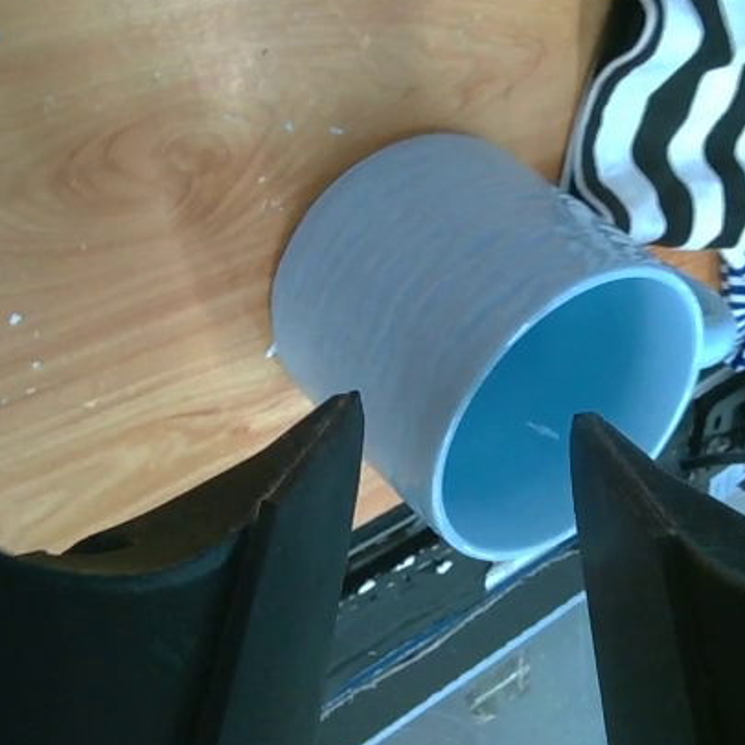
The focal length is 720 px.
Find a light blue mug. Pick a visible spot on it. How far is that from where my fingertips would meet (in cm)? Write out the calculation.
Where the fingertips would meet: at (463, 421), depth ≈ 14.9 cm
Light blue mug: at (446, 287), depth ≈ 16.6 cm
Ahead = object depth - fingertip depth = 16.6 - 14.9 = 1.7 cm
Right of the fingertips ≈ -0.4 cm
Down from the fingertips ≈ -2.9 cm
Distance = √(ahead² + right² + down²) = √(1.7² + (-0.4)² + (-2.9)²) = 3.4 cm
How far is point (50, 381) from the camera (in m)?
0.190
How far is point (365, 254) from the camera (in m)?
0.182
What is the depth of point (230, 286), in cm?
20.7
